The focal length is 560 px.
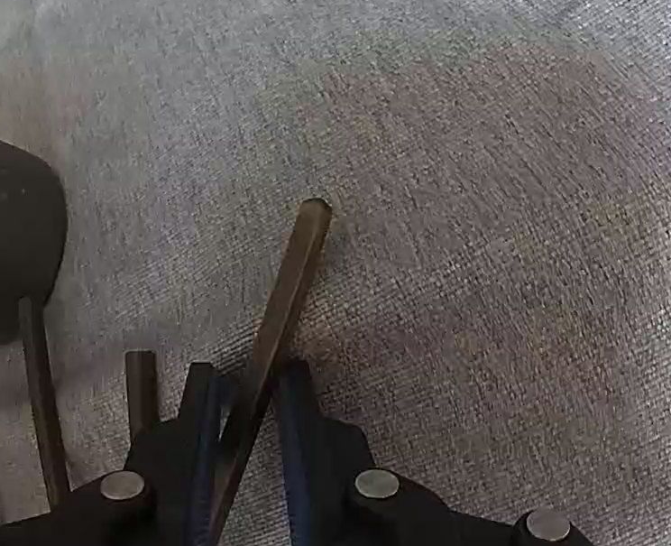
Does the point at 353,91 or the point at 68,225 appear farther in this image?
the point at 68,225

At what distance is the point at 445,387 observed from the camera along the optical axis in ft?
0.337

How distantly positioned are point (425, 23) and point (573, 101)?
38mm

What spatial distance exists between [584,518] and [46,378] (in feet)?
0.450

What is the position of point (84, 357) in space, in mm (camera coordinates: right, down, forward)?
(-67, 24, 138)

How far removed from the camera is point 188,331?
4.99 inches

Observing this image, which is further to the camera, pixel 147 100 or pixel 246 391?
pixel 147 100

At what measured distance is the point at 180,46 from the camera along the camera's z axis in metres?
0.143

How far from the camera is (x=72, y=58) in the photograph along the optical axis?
0.164 meters

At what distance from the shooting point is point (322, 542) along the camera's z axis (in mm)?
71

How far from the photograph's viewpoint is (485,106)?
108 mm

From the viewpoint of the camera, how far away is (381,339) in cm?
10.9

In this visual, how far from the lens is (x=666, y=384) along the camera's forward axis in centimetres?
8.6

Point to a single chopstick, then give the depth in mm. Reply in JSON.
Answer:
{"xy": [284, 301], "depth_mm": 113}

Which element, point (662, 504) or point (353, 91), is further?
point (353, 91)

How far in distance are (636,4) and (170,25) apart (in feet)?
0.414

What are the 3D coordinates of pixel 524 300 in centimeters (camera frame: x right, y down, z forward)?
(3.5, 0.6, 10.0)

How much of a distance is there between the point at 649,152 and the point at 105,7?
16.9 centimetres
